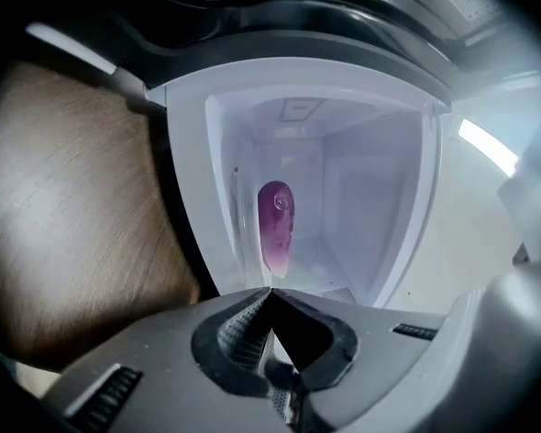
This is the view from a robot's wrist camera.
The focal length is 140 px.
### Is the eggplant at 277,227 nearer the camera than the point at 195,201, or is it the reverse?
the point at 195,201

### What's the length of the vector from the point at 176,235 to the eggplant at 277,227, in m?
0.097 meters

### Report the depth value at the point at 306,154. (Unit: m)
0.312 meters

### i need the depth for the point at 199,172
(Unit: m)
0.087 meters

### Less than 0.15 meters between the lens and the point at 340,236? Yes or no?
no

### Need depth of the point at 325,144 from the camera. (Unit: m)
0.282 meters

